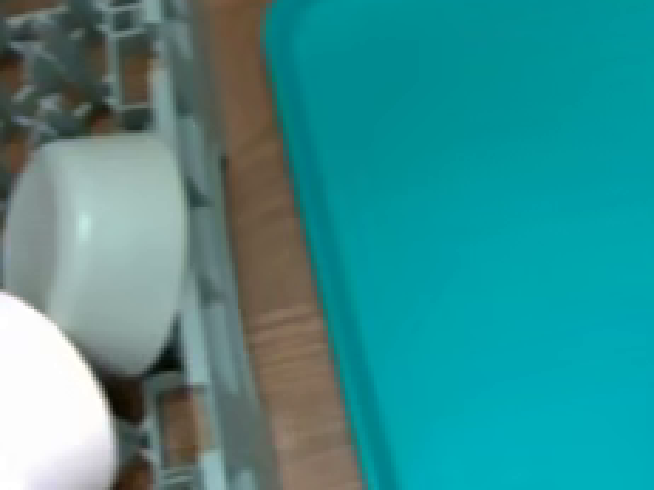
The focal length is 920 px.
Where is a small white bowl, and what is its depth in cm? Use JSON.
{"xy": [97, 213], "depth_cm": 39.1}
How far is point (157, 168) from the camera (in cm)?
41.1
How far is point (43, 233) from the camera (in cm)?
40.2
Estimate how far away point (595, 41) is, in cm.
56.8
